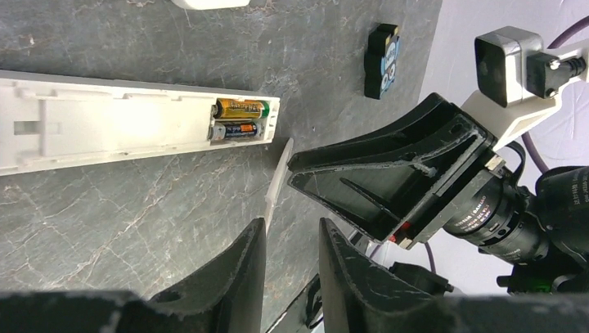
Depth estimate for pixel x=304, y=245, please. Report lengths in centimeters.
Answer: approximately 39.3 cm
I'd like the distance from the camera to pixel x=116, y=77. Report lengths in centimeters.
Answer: approximately 15.2 cm
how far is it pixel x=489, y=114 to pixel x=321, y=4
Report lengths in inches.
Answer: approximately 5.7 in
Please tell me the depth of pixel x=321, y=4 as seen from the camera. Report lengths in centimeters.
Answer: approximately 27.1 cm
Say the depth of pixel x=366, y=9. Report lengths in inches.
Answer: approximately 13.4 in
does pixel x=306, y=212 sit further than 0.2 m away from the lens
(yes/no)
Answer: yes
